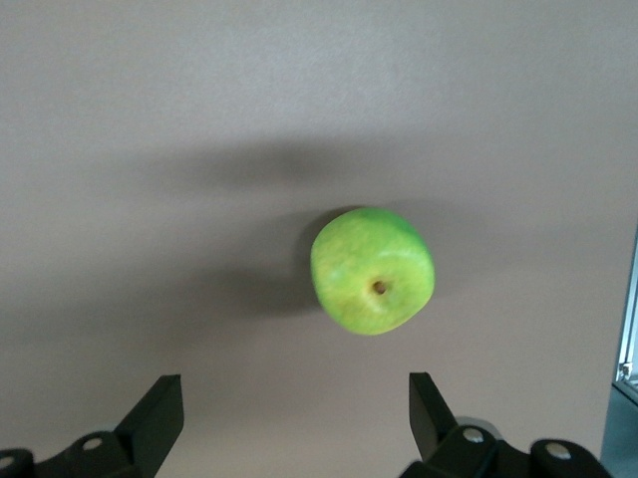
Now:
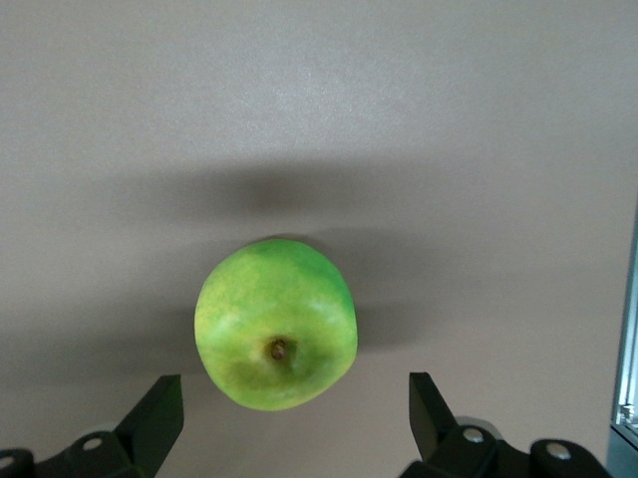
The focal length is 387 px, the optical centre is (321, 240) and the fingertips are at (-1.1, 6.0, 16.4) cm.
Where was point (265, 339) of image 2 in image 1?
[372, 279]
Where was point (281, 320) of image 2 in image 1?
[386, 264]
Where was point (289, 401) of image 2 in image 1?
[386, 326]
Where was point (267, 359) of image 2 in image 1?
[372, 294]
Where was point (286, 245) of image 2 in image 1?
[378, 211]
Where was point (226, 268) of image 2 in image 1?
[338, 229]
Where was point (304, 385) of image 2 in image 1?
[398, 313]
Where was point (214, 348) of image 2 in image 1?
[337, 286]
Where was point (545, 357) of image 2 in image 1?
[568, 299]
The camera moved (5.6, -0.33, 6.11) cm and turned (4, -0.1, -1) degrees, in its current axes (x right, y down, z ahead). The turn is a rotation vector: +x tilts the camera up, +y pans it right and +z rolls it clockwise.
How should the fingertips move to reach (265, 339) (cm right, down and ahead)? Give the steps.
Match in image 1: (372, 279)
Lens distortion: small
With the camera's turn undone = (372, 279) rotated by (-4, 0.1, 1) degrees = (372, 307)
Parallax in x = 372 - 265 = 107 px
Pixels from centre = 372 - 321 = 51 px
Depth = (focal length * move right - pixels from centre * move ahead) / parallax = (387 * 5.6 - 51 * 6.11) / 107 = (2167.2 - 311.61) / 107 = 1855.59 / 107 = 17.3 cm
Right of the camera = (x - centre x) * depth / focal length = (265 - 321) * 17.3 / 387 = -2.5 cm
Down from the camera = (y - centre y) * depth / focal length = (339 - 240) * 17.3 / 387 = 4.4 cm
From the fingertips = (right, down, depth) - fingertips = (-2.5, 4.4, 17.3) - (-1.1, 6.0, 16.4) = (-1.4, -1.6, 0.9) cm
Between the fingers? maybe
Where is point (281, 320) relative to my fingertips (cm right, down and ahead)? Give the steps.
Match in image 1: (386, 264)
Lens distortion: small
With the camera's turn undone = (386, 264) rotated by (-4, 0.1, 1) degrees = (386, 292)
Parallax in x = 386 - 281 = 105 px
Pixels from centre = 386 - 321 = 65 px
Depth = (focal length * move right - pixels from centre * move ahead) / parallax = (387 * 5.6 - 65 * 6.11) / 105 = (2167.2 - 397.15) / 105 = 1770.05 / 105 = 16.9 cm
Right of the camera = (x - centre x) * depth / focal length = (281 - 321) * 16.9 / 387 = -1.7 cm
Down from the camera = (y - centre y) * depth / focal length = (320 - 240) * 16.9 / 387 = 3.5 cm
From the fingertips = (right, down, depth) - fingertips = (-1.7, 3.5, 16.9) - (-1.1, 6.0, 16.4) = (-0.6, -2.5, 0.5) cm
Between the fingers? no
